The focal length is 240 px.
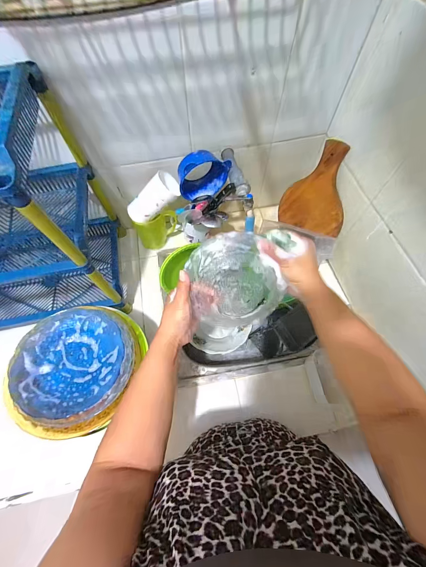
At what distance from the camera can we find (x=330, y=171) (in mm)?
571

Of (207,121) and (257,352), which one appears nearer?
(207,121)

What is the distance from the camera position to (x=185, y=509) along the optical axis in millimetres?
237

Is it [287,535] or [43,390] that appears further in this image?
[43,390]

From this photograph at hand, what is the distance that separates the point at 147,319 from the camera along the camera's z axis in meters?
0.636

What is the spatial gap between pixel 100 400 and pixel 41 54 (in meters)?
0.558

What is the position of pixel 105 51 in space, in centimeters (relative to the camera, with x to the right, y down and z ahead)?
(-17.2, -37.2, 38.9)

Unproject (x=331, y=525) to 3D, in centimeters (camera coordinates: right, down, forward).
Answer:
(10.7, 21.7, 21.7)

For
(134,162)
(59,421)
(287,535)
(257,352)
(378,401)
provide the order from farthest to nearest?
(257,352) > (134,162) > (59,421) > (378,401) > (287,535)

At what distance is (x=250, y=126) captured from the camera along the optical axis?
543mm

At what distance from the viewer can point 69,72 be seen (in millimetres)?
406

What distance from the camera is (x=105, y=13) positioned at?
0.351 meters

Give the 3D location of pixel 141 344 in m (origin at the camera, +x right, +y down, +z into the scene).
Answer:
(-0.145, 0.123, 0.492)

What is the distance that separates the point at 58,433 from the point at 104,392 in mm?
95

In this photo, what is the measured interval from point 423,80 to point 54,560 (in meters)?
0.725

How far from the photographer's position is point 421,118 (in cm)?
37.3

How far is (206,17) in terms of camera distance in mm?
379

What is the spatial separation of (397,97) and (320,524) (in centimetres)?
60.5

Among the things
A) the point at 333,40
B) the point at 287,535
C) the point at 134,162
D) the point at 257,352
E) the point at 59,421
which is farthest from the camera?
the point at 257,352

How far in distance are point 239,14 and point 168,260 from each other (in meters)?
0.441

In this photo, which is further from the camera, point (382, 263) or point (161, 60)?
point (382, 263)

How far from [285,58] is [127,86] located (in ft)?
0.964

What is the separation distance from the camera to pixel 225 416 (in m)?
0.534
